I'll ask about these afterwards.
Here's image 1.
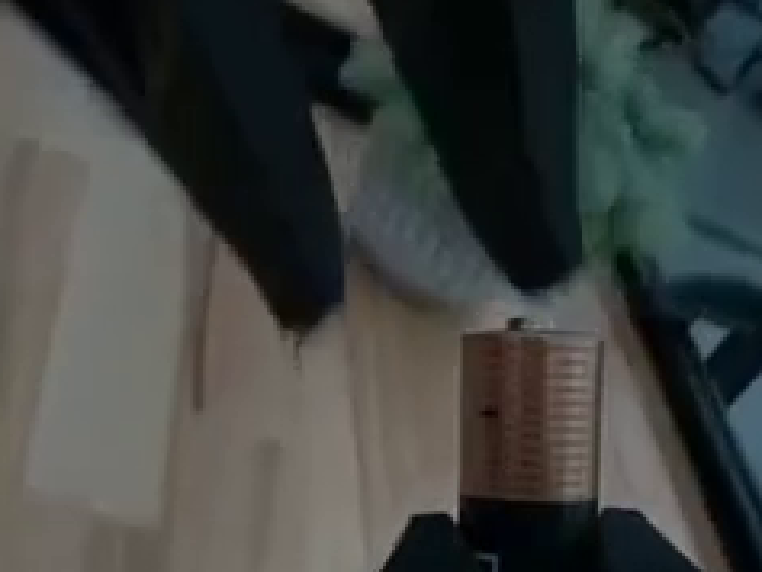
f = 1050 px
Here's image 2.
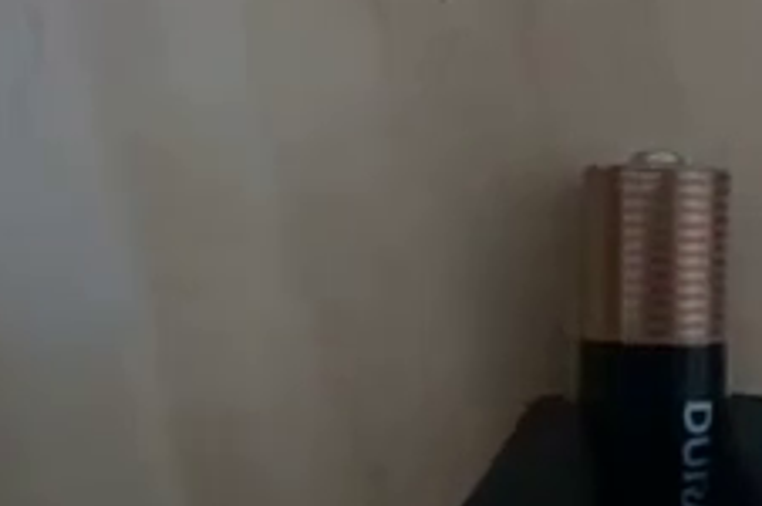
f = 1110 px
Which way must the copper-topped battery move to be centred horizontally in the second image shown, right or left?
Left.
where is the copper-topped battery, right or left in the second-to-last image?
Right.
